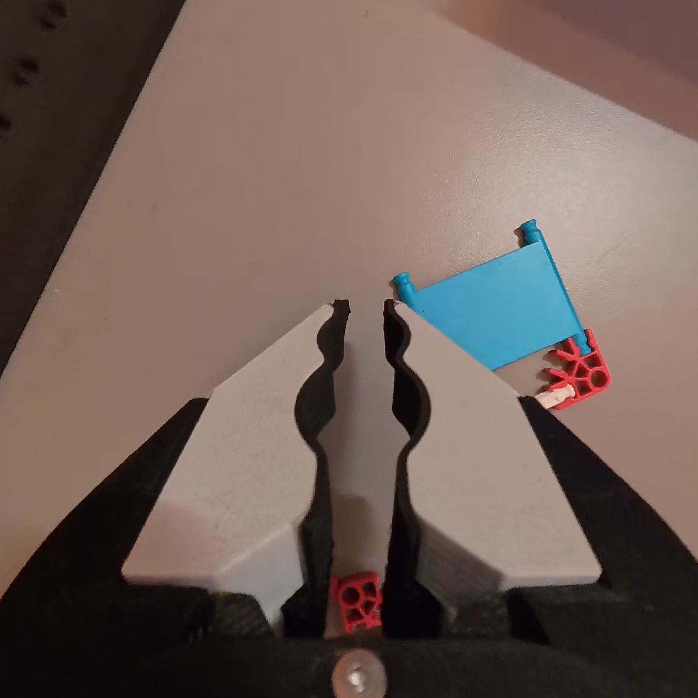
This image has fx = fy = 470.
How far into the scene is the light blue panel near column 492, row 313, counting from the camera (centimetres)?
It's 17.7 cm away.
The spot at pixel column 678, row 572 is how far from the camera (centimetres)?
Maybe 6.2 cm.
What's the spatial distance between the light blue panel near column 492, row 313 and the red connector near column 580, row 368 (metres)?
They're about 0.041 m apart.
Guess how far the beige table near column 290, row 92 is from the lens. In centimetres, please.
18.5 cm from the camera.
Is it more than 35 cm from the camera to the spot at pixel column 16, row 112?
No
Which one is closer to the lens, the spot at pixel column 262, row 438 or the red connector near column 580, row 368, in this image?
The spot at pixel column 262, row 438 sits closer.
